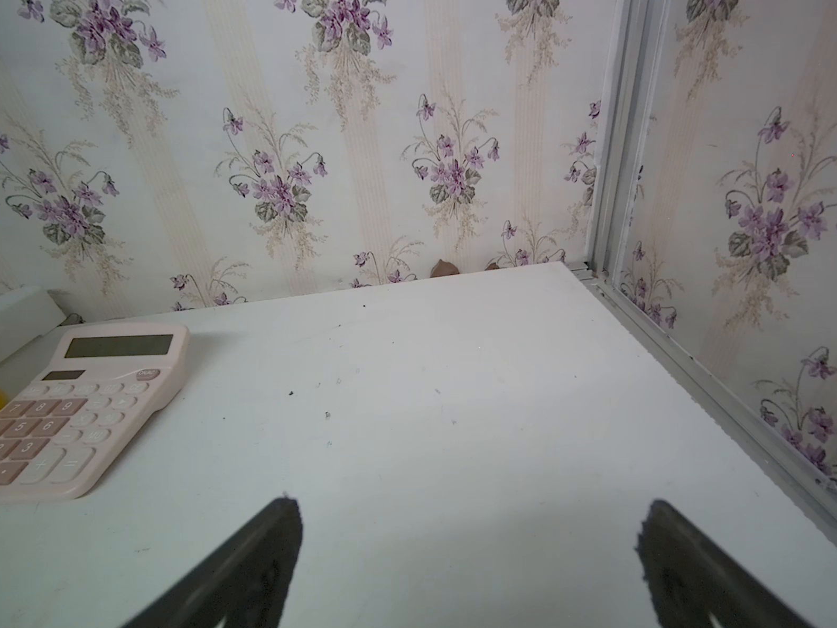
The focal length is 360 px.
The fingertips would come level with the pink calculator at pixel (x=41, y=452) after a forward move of one hundred twenty-one millimetres.
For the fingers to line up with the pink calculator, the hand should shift three hundred two millimetres to the left.
